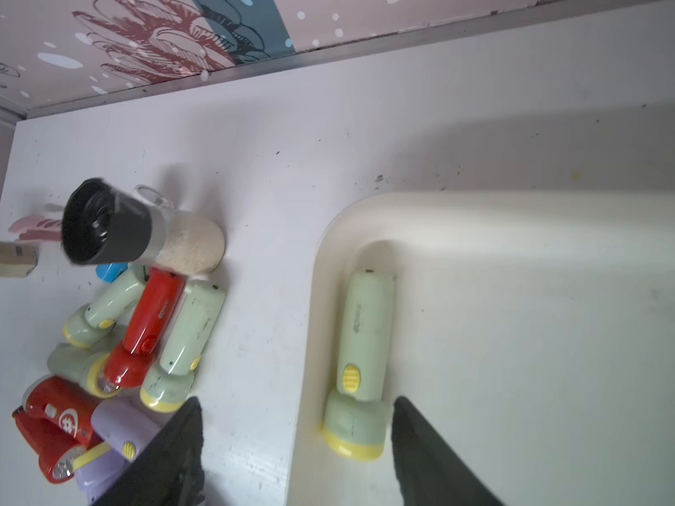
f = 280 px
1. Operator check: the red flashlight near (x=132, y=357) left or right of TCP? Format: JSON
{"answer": "left"}
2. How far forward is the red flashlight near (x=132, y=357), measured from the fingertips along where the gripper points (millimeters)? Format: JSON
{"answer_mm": 161}
